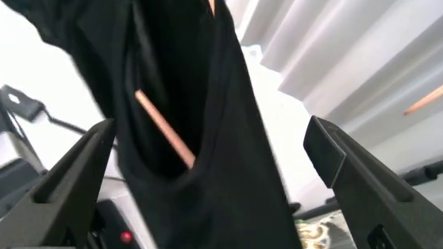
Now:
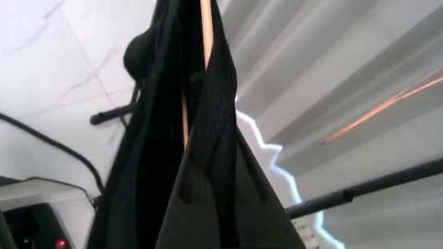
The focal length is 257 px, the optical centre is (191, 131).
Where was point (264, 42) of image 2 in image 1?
[308, 16]
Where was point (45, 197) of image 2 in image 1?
[107, 193]
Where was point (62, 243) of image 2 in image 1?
[127, 235]
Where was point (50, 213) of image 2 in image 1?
[113, 208]
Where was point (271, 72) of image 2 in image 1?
[318, 47]
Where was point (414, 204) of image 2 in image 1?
out of view
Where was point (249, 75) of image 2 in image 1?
[293, 54]
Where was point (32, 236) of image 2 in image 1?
[100, 230]
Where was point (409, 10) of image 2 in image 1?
out of view
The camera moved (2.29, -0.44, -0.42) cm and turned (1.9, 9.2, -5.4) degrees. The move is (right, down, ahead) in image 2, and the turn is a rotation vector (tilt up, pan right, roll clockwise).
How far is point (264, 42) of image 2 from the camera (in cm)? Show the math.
In image 1: (308, 16)
Lens distortion: small
Without the rotation = (308, 16) rotated by (-1.9, -9.2, 5.4) degrees = (269, 41)
Disparity in x = 269 - 264 = 5 px, too small to triangulate
Depth: about 117.4 cm
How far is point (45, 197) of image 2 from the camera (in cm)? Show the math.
In image 1: (107, 193)
Lens distortion: small
Without the rotation = (107, 193) rotated by (-1.9, -9.2, 5.4) degrees = (51, 196)
Disparity in x = 51 - 45 = 6 px, too small to triangulate
Depth: about 70.9 cm
